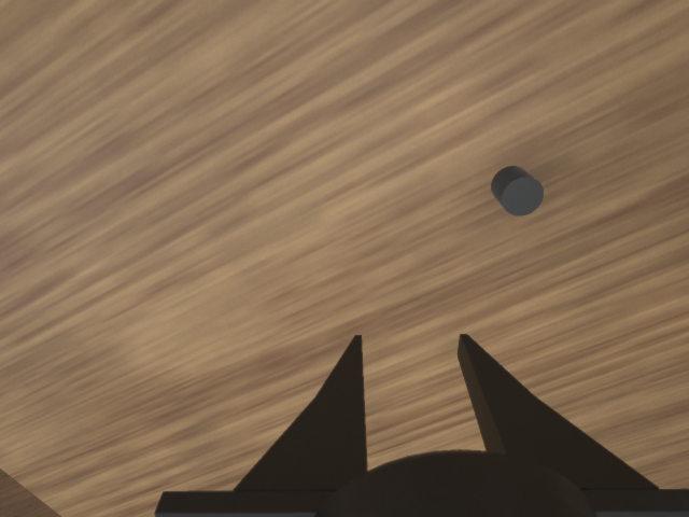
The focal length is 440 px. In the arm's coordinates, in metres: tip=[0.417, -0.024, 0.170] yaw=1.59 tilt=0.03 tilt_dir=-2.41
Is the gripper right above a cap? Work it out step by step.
Cap: pixel (517, 191)
Where the gripper would land: (394, 248)
Error right in the image ≈ 0.050 m
Error up in the image ≈ 0.036 m
Image right, in the arm's axes = (cos(yaw), sin(yaw)) = (cos(1.59), sin(1.59)) = (-0.019, 1.000)
Image up, in the arm's axes = (-sin(yaw), cos(yaw)) = (-1.000, -0.019)
Move = error right × image right + error up × image up = 0.050 × (-0.019, 1.000) + 0.036 × (-1.000, -0.019) = (-0.037, 0.049) m
Target = tip + move = (0.417, -0.024) + (-0.037, 0.049) = (0.380, 0.025) m
Distance to move = √((-0.037)² + 0.049²) = 0.061 m
Lined up (within 0.02 m)? 0.061 ≥ 0.02, so no
